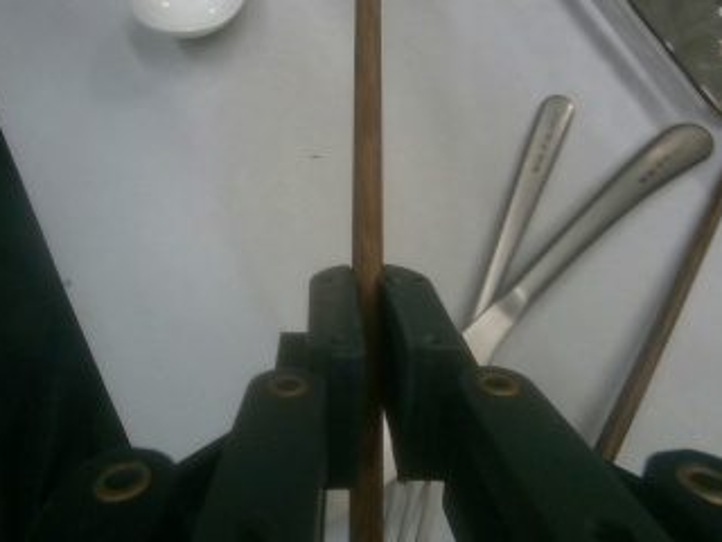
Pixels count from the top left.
Operator: what is distance of the spot at column 296, row 197 to the camera
I need it in inches.
Robot: 7.5 inches.
Operator: Please report the distance between the lens and the spot at column 441, row 387. I need it in inches.
Robot: 2.8 inches.
Operator: Tell me how far into the scene the spot at column 41, row 427 sits, measured from the camera. I need it in inches.
Robot: 8.0 inches.
Operator: Please identify which of the spot at column 650, row 430 and the spot at column 418, row 68 is nearest the camera.
Robot: The spot at column 650, row 430.
Operator: For the log: distance between the spot at column 441, row 387 and the spot at column 41, row 427 in inches?
Robot: 8.2 inches.
